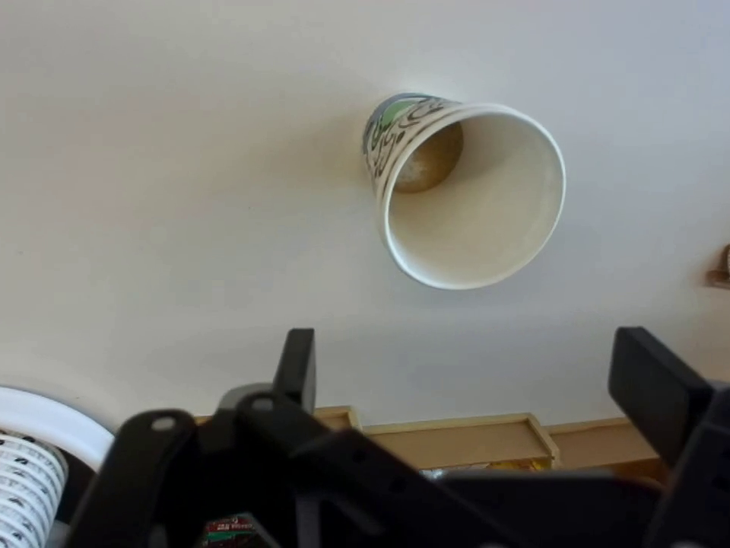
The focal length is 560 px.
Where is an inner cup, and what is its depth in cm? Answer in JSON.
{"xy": [495, 199], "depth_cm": 31.1}
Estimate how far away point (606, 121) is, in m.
0.386
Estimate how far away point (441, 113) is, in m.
0.247
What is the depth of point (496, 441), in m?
0.484
